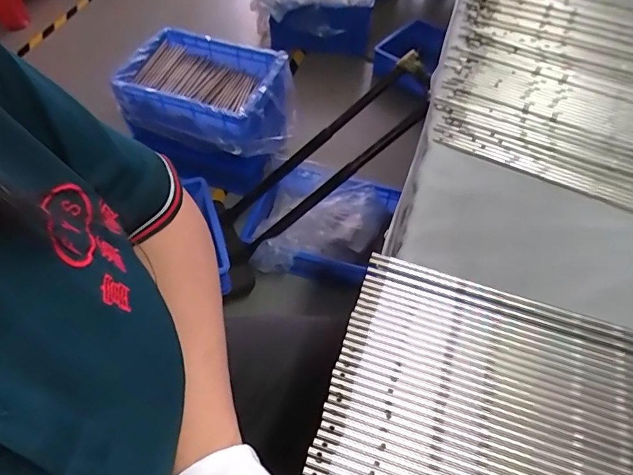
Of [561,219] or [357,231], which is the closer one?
[561,219]

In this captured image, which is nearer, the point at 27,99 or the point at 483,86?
the point at 27,99

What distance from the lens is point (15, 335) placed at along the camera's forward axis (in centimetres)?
18.0

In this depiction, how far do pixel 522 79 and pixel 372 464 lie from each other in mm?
438

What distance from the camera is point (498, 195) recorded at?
1.424 ft

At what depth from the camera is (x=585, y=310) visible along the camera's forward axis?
36.9cm

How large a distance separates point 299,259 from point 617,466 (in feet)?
2.995

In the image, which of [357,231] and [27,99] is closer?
[27,99]

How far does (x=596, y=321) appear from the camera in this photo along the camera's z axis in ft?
1.192

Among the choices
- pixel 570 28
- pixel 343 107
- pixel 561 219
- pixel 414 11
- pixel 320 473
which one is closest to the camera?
pixel 320 473

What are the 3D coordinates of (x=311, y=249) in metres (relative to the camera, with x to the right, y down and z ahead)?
(-0.014, 0.030, 1.157)

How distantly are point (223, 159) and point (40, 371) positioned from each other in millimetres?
1134

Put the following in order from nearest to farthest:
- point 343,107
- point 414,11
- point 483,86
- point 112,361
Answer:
point 112,361, point 483,86, point 343,107, point 414,11

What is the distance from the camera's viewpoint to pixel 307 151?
3.681ft

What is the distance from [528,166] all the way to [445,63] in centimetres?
18.2

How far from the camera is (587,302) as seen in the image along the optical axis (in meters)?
0.373

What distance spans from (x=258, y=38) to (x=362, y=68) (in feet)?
1.395

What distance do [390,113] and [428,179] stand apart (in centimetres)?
109.9

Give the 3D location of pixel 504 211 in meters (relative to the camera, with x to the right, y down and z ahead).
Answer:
(0.171, -0.024, 0.420)

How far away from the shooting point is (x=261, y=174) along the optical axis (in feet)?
4.144

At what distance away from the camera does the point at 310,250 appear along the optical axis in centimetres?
115.6

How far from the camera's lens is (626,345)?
35.0 cm

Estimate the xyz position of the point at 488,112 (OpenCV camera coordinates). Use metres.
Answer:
(0.186, -0.135, 0.495)
